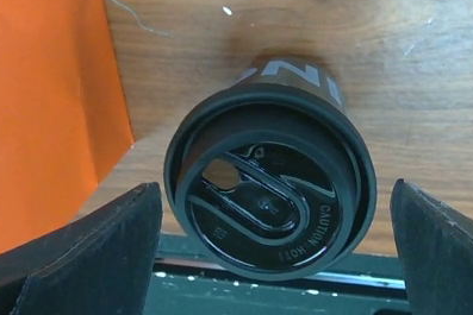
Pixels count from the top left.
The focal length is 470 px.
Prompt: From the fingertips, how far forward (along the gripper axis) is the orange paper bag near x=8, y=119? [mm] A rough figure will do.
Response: 46 millimetres

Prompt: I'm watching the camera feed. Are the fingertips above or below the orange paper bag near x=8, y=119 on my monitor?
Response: below

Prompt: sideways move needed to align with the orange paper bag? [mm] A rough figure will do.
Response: left by 111 millimetres

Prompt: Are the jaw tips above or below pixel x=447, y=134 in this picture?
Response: below

